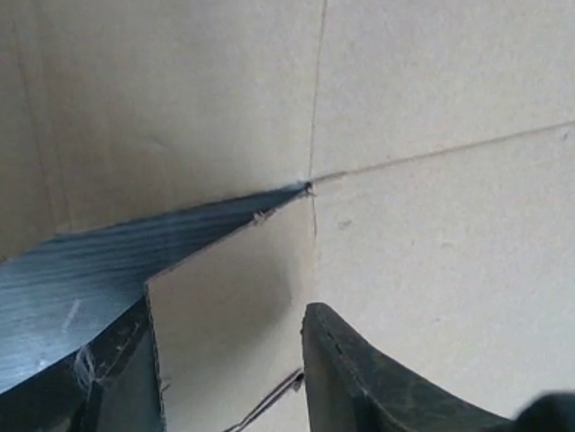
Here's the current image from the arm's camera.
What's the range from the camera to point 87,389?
Approximately 3.3 inches.
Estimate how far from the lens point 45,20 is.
4.0 inches or so.
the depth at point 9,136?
4.2 inches.
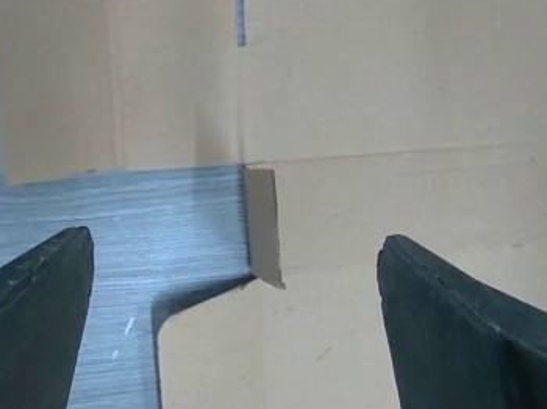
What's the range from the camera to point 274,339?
Approximately 13.4 inches.
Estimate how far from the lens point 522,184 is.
14.4 inches or so.
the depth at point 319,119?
12.8 inches.
